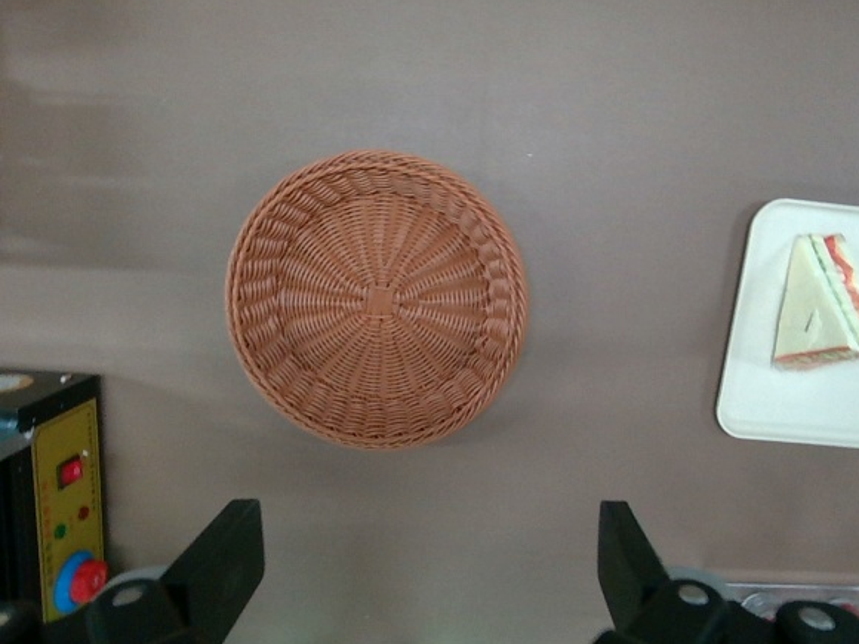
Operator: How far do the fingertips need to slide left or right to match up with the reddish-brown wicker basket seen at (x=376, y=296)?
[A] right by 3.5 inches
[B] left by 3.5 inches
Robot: [B]
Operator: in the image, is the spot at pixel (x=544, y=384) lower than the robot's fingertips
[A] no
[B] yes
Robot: [A]
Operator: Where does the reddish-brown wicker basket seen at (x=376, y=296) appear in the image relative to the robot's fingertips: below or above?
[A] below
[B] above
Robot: [B]
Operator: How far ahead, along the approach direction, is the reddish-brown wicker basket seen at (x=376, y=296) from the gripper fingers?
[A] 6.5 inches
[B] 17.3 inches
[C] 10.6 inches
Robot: [B]
